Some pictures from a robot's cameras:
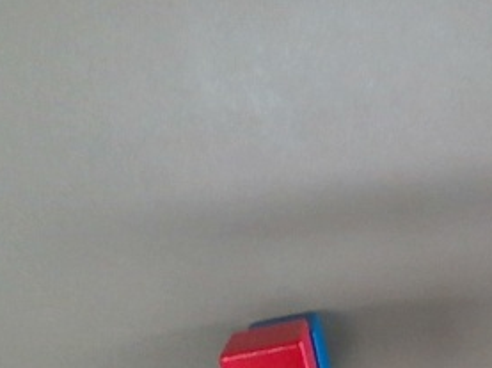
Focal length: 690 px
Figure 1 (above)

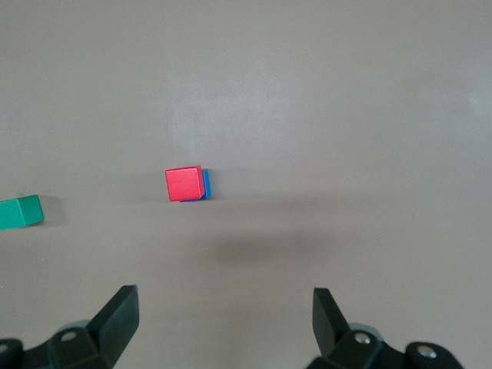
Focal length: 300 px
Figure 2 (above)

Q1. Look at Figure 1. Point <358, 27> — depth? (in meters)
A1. 0.458

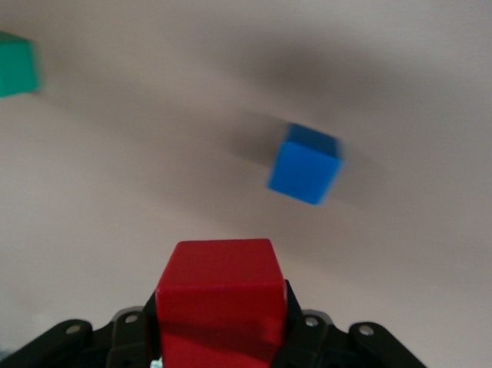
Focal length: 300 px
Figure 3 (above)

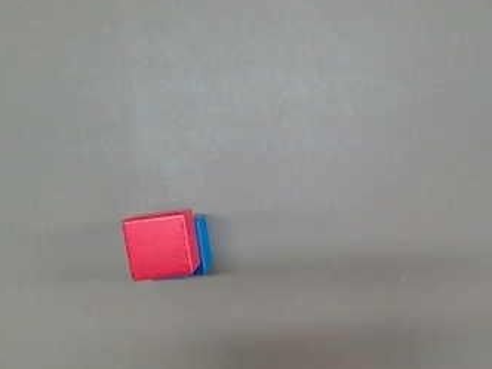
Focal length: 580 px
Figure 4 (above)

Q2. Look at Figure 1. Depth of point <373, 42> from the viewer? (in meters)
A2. 0.457

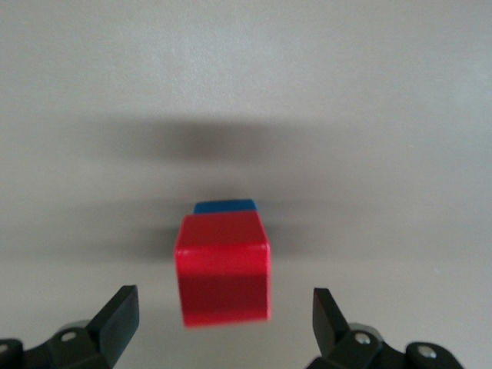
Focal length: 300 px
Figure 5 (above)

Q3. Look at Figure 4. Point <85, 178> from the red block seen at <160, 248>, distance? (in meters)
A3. 0.140

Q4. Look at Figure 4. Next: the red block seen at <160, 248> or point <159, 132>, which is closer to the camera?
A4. red block seen at <160, 248>

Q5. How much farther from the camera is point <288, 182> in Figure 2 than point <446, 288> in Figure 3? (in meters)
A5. 0.216

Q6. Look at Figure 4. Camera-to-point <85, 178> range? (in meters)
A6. 0.549

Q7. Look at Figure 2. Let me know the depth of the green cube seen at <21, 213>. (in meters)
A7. 0.506

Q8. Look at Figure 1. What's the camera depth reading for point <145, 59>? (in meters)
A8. 0.479

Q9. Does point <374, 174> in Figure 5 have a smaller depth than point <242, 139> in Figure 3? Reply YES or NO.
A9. YES.

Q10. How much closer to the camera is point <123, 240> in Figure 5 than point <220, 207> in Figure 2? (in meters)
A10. 0.310

